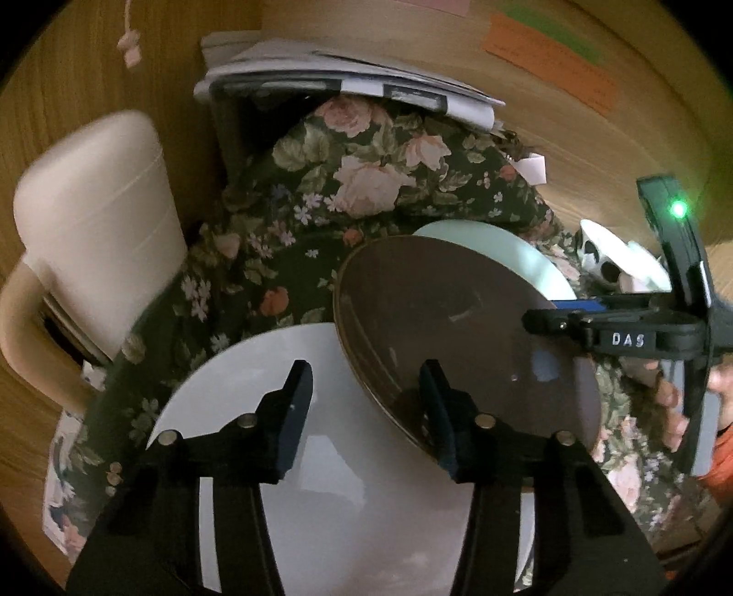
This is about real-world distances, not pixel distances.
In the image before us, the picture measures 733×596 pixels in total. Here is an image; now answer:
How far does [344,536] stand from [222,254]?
17.4cm

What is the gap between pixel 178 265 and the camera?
115 millimetres

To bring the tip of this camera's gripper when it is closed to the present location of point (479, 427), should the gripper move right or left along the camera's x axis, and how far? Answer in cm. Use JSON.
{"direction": "right", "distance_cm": 3.5}

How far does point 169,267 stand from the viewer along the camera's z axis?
0.350 feet

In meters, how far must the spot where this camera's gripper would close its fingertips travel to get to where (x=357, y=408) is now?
0.03

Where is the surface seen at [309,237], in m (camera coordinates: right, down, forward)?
(-0.047, -0.048, 0.225)

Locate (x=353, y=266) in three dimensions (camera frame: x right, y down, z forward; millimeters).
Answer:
(-8, -17, 166)

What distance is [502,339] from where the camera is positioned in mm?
172

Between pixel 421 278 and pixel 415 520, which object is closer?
pixel 415 520

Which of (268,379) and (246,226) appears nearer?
(268,379)

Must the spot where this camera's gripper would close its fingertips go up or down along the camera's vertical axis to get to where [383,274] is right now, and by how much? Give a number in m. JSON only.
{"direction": "up", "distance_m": 0.048}

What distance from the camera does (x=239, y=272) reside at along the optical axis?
0.18m

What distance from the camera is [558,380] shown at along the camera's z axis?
0.15 meters

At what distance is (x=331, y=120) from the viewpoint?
0.16 metres

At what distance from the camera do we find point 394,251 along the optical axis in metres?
0.19

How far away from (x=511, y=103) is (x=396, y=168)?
21.2 cm

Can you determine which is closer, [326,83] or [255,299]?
[326,83]

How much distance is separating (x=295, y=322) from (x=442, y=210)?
15.2 cm

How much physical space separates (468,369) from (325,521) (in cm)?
11.2

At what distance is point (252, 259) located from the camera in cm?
19.9

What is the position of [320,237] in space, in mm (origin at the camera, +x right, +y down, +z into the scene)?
(-38, -48, 226)

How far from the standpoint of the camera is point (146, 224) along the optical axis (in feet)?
0.28

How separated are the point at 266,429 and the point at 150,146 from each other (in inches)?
4.47

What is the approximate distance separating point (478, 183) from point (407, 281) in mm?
112

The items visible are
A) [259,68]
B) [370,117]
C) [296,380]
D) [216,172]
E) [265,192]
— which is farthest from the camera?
[216,172]

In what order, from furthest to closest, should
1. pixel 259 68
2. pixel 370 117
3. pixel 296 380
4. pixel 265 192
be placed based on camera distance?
pixel 265 192 → pixel 370 117 → pixel 259 68 → pixel 296 380

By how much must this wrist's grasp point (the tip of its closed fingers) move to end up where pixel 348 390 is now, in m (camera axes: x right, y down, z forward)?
(-0.009, 0.016, 0.015)
